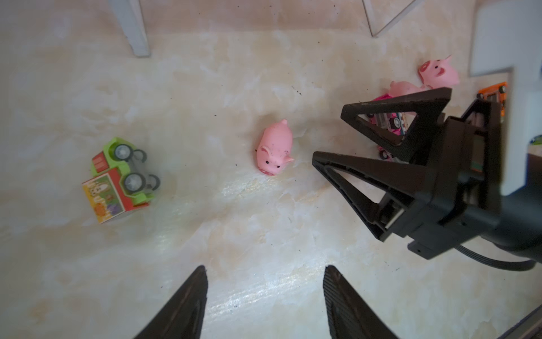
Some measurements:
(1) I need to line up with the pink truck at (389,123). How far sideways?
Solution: 0.141 m right
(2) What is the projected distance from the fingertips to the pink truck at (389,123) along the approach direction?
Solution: 0.153 m
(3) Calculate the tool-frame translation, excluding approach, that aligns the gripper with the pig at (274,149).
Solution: 0.007 m right, 0.023 m up
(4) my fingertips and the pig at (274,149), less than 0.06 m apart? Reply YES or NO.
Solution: NO
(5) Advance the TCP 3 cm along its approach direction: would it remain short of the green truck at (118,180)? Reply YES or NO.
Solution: YES
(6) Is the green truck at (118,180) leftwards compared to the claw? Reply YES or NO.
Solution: YES
